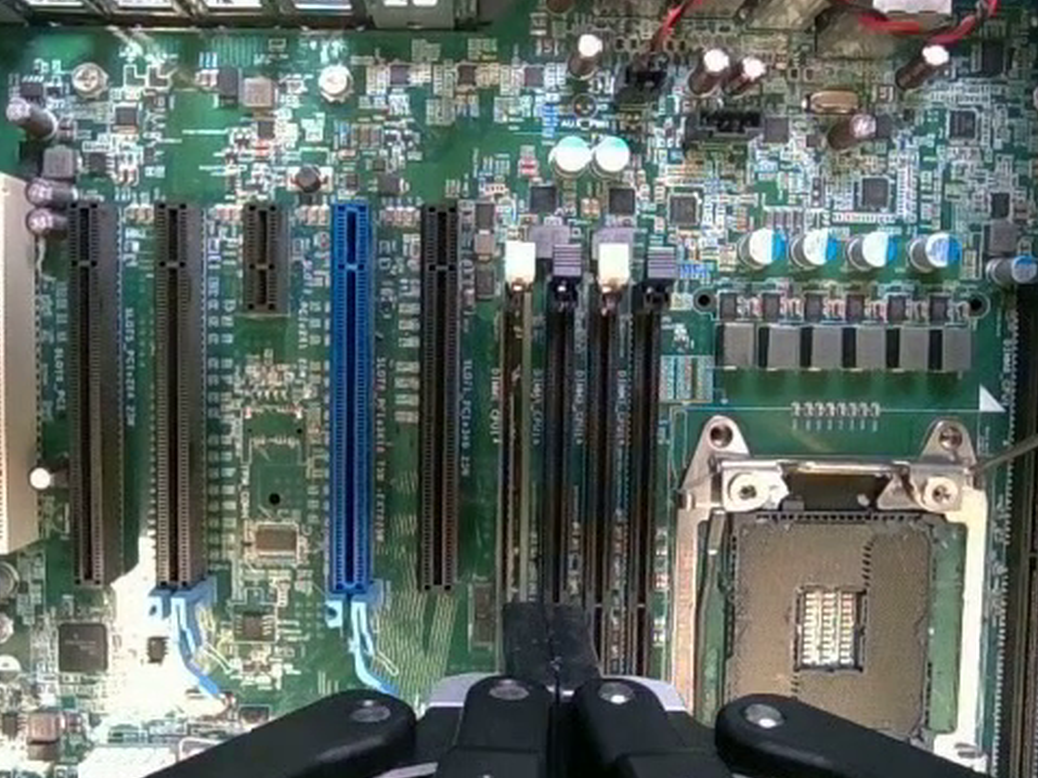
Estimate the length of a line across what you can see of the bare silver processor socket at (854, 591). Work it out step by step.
Real size ≈ 7.7 cm
Endpoints: (673, 588), (980, 594)
Size in pixels = √((980 - 673)² + (594 - 588)²) = 307 px
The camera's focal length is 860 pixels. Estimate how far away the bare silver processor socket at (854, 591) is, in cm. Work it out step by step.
Distance from the camera = focal length · real size / size in pixels = 860 · 7.7 / 307 = 21.6 cm
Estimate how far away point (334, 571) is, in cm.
20.0
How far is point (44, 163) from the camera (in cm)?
20.2
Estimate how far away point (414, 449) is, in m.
0.209
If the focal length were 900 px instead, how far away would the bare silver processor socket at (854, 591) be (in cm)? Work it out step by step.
Distance from the camera = focal length · real size / size in pixels = 900 · 7.7 / 307 = 22.6 cm
